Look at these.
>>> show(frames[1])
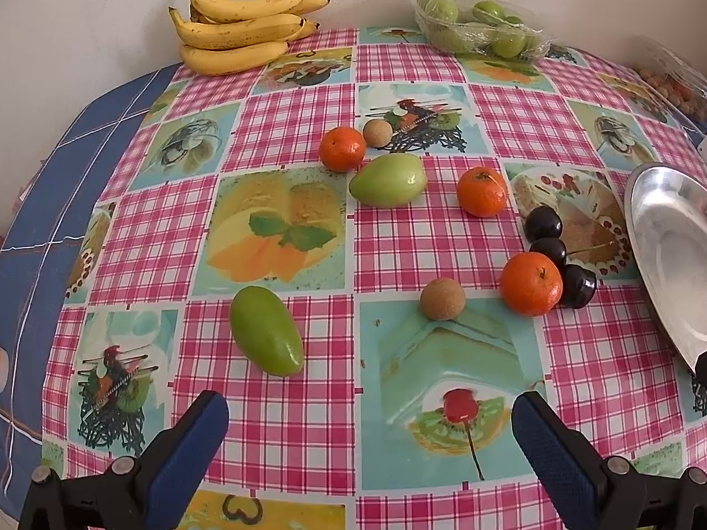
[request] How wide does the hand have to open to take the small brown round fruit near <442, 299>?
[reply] 2.7 cm
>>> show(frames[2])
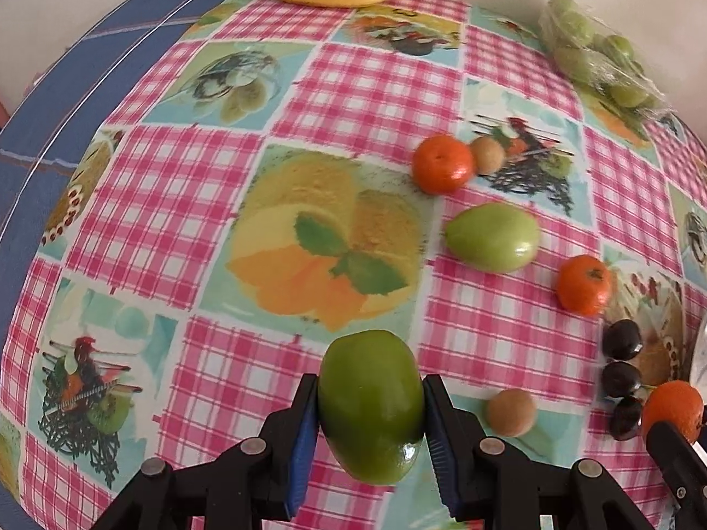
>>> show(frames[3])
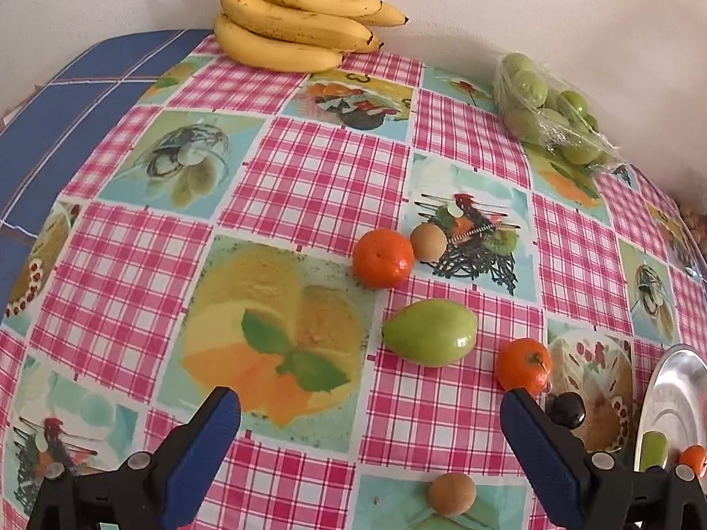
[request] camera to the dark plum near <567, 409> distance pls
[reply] 18.8 cm
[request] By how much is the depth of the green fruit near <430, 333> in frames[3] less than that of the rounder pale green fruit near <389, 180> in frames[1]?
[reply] 4.0 cm
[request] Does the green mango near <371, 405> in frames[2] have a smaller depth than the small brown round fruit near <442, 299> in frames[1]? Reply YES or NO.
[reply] YES
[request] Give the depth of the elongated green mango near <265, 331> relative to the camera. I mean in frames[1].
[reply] 17.6 cm
